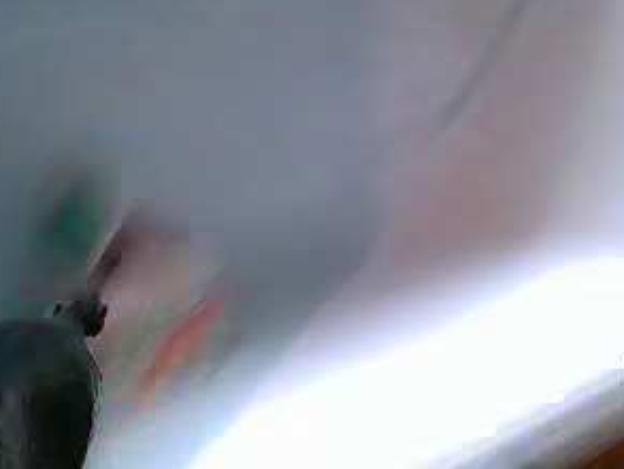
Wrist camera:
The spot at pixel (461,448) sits 0.33 m from the camera.
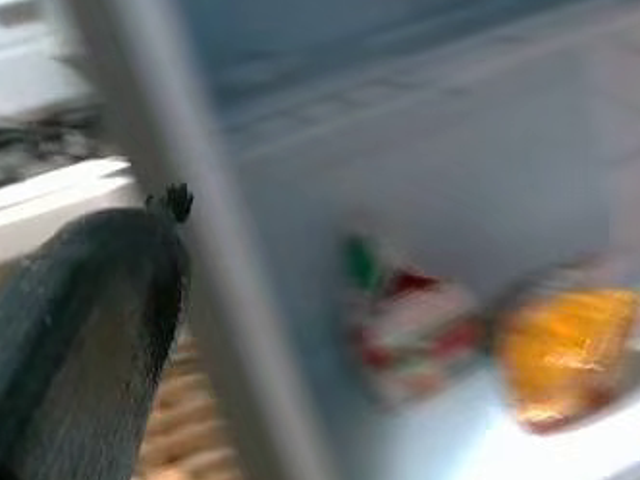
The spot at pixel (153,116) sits 0.29 m from the camera.
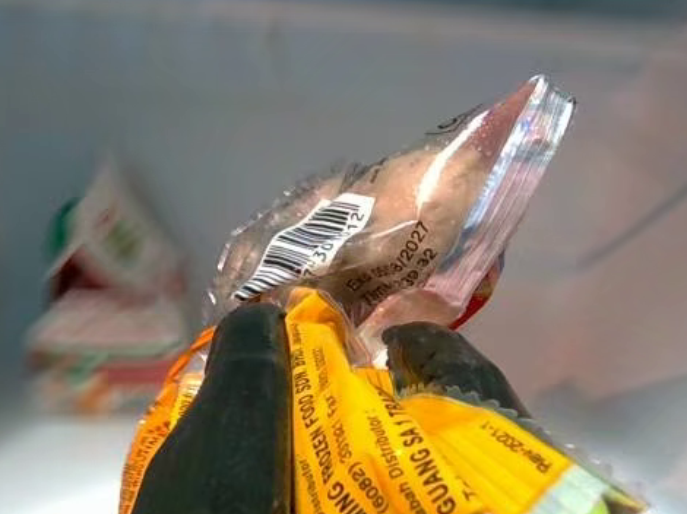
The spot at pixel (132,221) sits 0.24 m from the camera.
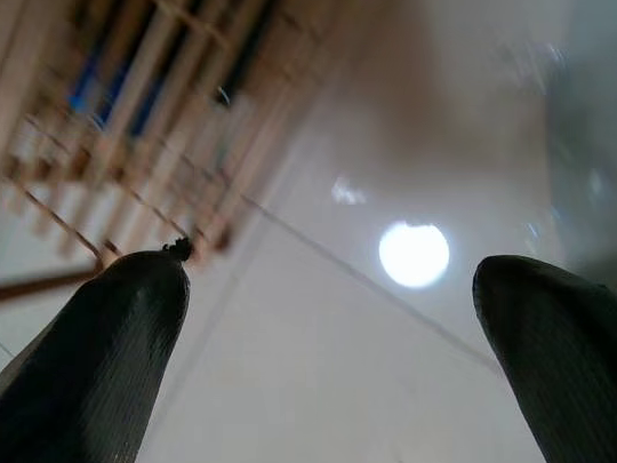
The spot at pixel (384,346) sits 0.67 m from the camera.
